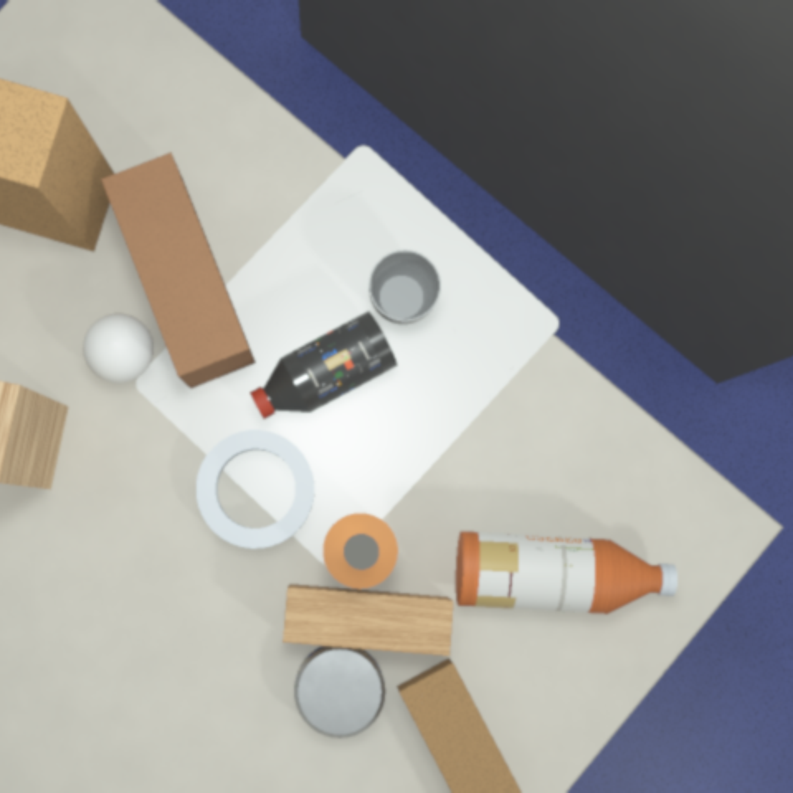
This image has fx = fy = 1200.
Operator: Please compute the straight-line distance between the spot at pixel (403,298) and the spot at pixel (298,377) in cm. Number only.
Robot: 15
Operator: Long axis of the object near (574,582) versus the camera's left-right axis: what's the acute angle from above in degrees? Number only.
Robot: 3
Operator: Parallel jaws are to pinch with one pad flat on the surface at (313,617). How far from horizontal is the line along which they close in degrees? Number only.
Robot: 90
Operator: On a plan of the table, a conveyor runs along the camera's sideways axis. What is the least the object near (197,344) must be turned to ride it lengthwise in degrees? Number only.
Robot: 68
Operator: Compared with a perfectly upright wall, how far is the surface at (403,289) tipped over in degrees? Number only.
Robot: 90
